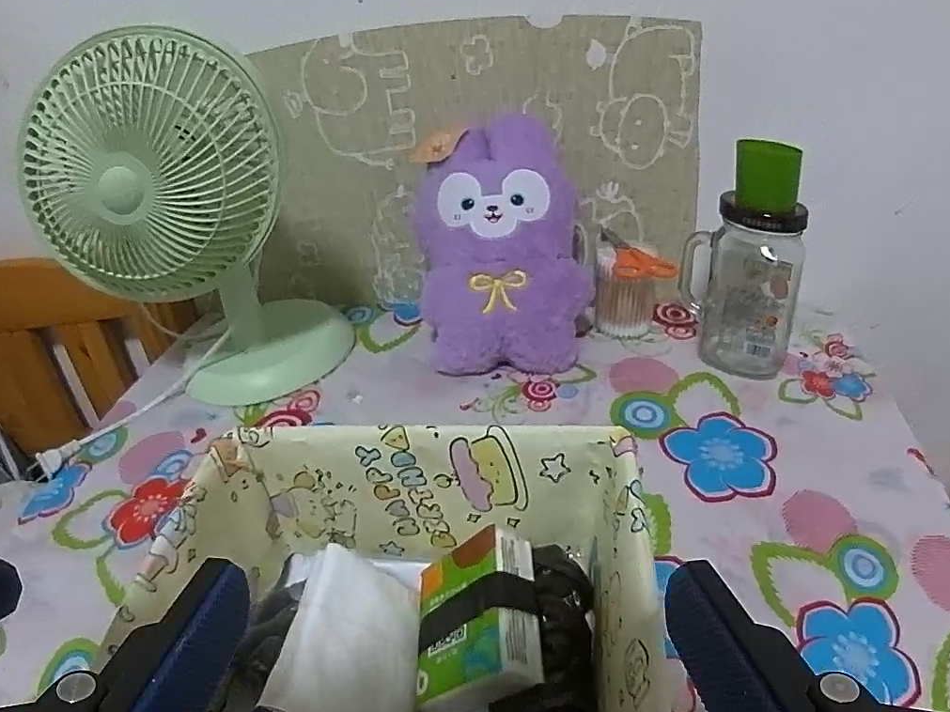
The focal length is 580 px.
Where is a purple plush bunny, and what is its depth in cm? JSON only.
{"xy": [494, 217], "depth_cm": 43.5}
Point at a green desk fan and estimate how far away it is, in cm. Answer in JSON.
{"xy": [149, 136], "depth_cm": 30.6}
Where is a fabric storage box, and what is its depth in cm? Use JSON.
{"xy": [274, 493], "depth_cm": 28.8}
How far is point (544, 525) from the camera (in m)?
0.274
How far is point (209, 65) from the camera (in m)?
0.297
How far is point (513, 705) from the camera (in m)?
0.208
